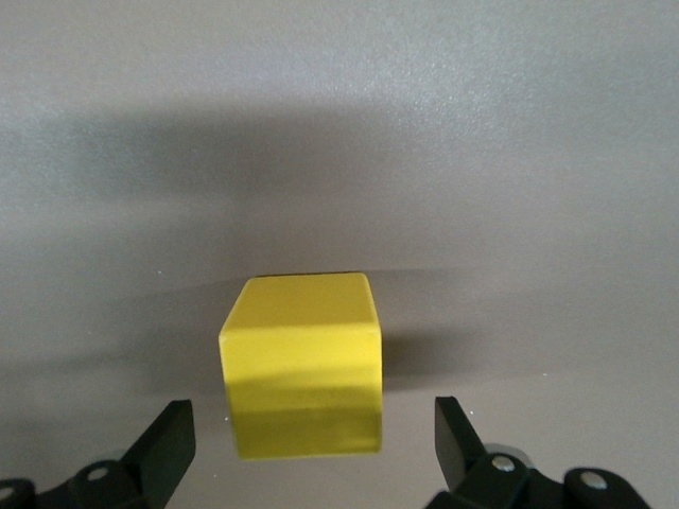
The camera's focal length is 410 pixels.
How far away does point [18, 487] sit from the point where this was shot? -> 97 millimetres
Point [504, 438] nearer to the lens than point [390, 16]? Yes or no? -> No
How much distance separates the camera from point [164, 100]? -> 145 millimetres
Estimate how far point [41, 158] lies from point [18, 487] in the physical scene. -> 111 millimetres
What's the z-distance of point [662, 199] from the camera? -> 159 millimetres
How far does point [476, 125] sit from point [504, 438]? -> 142 millimetres
